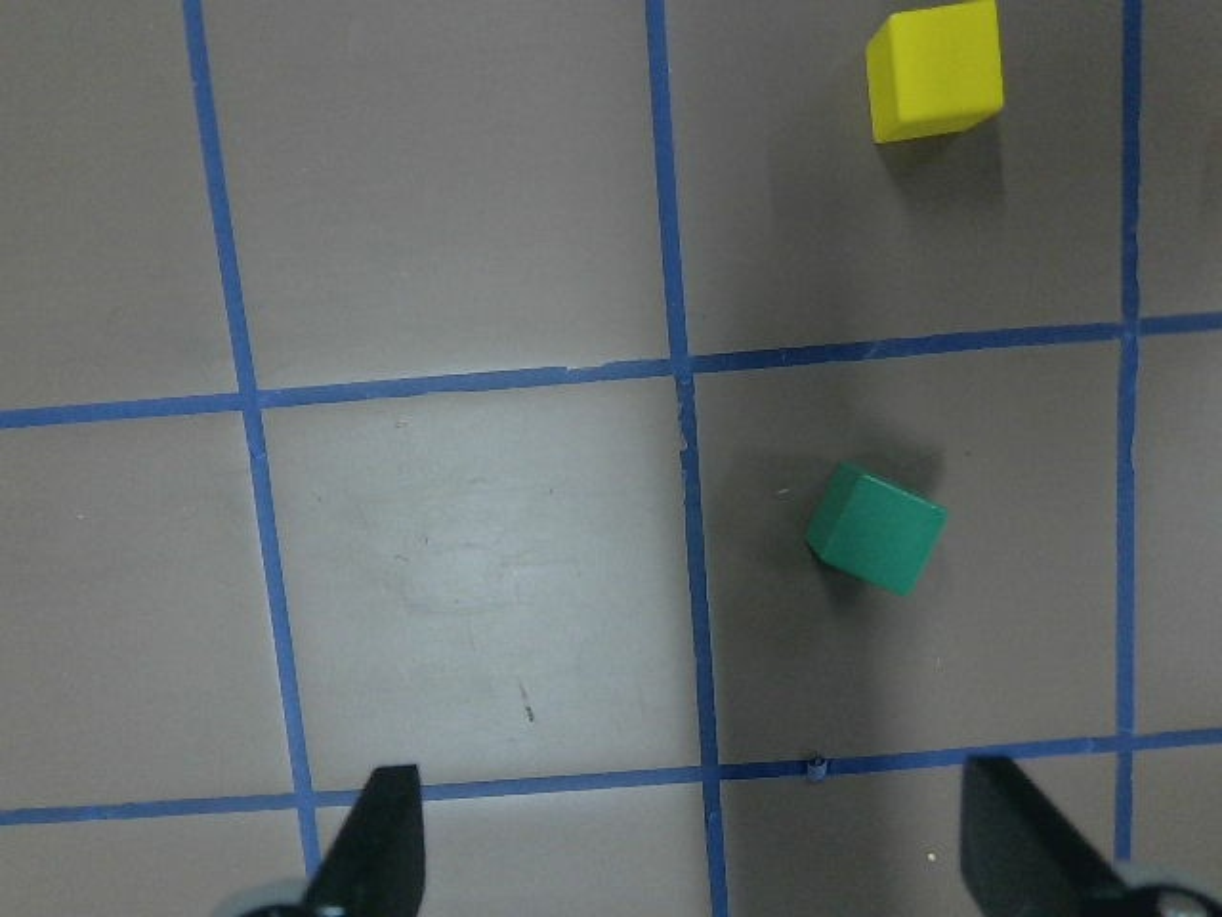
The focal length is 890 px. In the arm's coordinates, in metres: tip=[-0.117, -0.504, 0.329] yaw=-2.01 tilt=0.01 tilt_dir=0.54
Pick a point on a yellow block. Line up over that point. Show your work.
Yellow block: pixel (930, 58)
Spot straight below the gripper: (649, 500)
Offset right in the image ~ 0.133 m
Offset up in the image ~ 0.215 m
Image right, in the arm's axes = (cos(yaw), sin(yaw)) = (cos(-2.01), sin(-2.01)) = (-0.425, -0.905)
Image up, in the arm's axes = (-sin(yaw), cos(yaw)) = (0.905, -0.425)
Move = offset right * image right + offset up * image up = 0.133 * (-0.425, -0.905) + 0.215 * (0.905, -0.425) = (0.138, -0.212) m
New position = tip + move = (-0.117, -0.504) + (0.138, -0.212) = (0.021, -0.716) m
Distance to move = sqrt(0.138**2 + (-0.212)**2) = 0.253 m
Already lined up (within 0.02 m)? 0.253 >= 0.02, so no
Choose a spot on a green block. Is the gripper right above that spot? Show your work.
Green block: pixel (871, 530)
Spot straight below the gripper: (649, 500)
Offset right in the image ~ 0.110 m
Offset up in the image ~ -0.009 m
Image right, in the arm's axes = (cos(yaw), sin(yaw)) = (cos(-2.01), sin(-2.01)) = (-0.425, -0.905)
Image up, in the arm's axes = (-sin(yaw), cos(yaw)) = (0.905, -0.425)
Move = offset right * image right + offset up * image up = 0.110 * (-0.425, -0.905) + (-0.009) * (0.905, -0.425) = (-0.055, -0.096) m
New position = tip + move = (-0.117, -0.504) + (-0.055, -0.096) = (-0.172, -0.600) m
Distance to move = sqrt((-0.055)**2 + (-0.096)**2) = 0.111 m
Lined up (within 0.02 m)? 0.111 >= 0.02, so no
